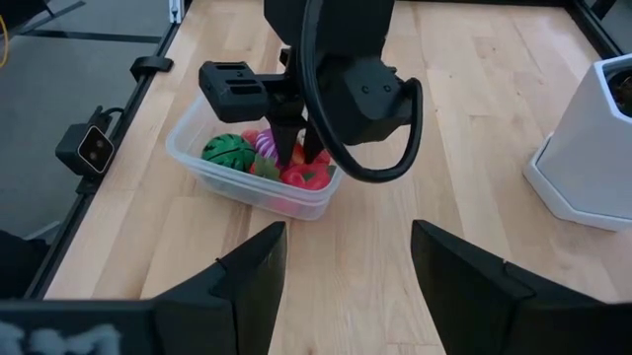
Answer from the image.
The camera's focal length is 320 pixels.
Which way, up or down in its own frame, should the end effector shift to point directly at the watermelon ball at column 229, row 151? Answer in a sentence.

In the gripper's own frame, the vertical direction toward the watermelon ball at column 229, row 151 is down.

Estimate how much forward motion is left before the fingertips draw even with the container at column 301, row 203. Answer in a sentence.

The approach depth from the fingertips to the container at column 301, row 203 is about 16.2 cm.

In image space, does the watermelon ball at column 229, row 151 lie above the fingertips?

Yes.

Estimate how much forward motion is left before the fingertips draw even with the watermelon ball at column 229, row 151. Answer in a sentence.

The approach depth from the fingertips to the watermelon ball at column 229, row 151 is about 21.7 cm.

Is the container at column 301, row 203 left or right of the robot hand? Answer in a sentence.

To bring the tool in line with the container at column 301, row 203, nudge it left.

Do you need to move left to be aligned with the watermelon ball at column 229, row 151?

Yes.

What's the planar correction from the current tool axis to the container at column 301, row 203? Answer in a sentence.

To line the gripper up with the container at column 301, row 203 in its own frame, it should move 2.5 cm to the left and 6.5 cm down.

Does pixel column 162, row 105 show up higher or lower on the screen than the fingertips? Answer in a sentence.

Pixel column 162, row 105 is higher in the shot.

